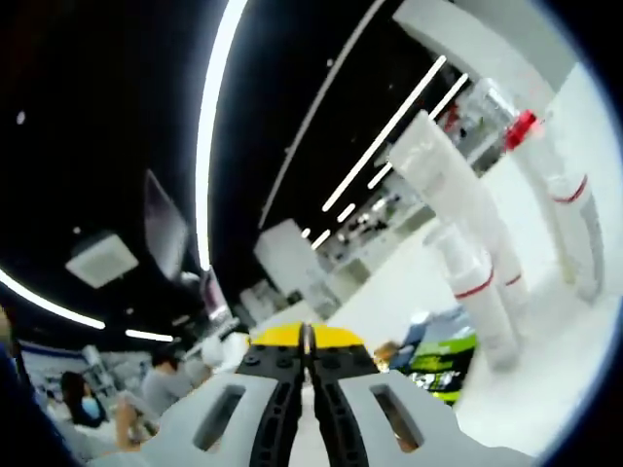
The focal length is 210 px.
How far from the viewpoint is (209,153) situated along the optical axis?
191.5cm

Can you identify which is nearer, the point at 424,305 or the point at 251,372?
the point at 251,372

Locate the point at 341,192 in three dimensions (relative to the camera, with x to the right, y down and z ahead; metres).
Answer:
(0.795, -0.990, 4.878)

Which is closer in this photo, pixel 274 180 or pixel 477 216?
pixel 477 216

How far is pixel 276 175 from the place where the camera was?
11.311ft

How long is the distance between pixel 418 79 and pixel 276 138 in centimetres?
318.6

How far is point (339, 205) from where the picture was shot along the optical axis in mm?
5028

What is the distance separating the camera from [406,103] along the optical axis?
3.264 m

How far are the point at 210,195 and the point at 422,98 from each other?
461.8 centimetres

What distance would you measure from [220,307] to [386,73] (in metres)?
3.933

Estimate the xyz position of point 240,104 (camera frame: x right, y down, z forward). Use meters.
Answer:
(-0.775, -1.485, 1.962)

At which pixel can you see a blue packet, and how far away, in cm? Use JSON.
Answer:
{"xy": [428, 326], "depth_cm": 20.7}

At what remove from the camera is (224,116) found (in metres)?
1.955

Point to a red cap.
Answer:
(521, 129)

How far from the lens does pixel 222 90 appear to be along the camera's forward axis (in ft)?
5.412

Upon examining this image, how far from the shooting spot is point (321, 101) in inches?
102.35

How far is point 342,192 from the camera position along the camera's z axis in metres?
4.893

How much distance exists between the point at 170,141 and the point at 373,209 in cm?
410.5

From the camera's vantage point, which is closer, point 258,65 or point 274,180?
point 258,65

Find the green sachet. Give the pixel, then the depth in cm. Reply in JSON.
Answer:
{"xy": [443, 356], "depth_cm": 13.9}
